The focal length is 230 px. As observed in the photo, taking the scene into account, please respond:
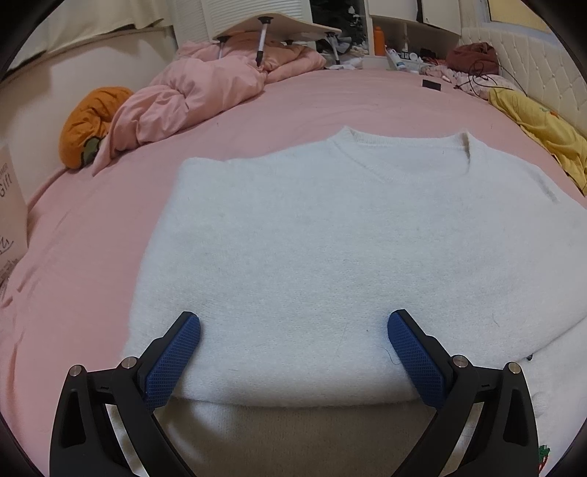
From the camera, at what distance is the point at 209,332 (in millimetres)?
97

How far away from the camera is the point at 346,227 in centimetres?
12.9

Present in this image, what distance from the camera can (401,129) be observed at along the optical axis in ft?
0.802

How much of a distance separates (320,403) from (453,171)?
21.2 cm

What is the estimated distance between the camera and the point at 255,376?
83 mm

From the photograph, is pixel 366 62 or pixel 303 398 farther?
pixel 366 62

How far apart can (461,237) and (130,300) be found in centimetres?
22.3

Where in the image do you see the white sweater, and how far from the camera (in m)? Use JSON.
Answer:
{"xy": [330, 239], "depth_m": 0.125}

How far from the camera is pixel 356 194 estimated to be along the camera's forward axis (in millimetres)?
148

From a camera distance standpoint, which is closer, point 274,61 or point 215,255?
point 215,255

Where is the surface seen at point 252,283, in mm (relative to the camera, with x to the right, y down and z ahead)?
(-20, 17, 112)

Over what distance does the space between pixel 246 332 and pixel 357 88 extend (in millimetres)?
599

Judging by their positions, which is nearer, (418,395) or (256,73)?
(418,395)

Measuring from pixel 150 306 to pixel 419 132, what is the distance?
0.339 m

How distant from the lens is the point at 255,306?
0.104 meters

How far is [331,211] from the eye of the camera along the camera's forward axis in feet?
0.456

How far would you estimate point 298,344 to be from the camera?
0.091 metres

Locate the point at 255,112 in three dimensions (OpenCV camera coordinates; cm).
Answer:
(-7.0, -25.6, 36.4)
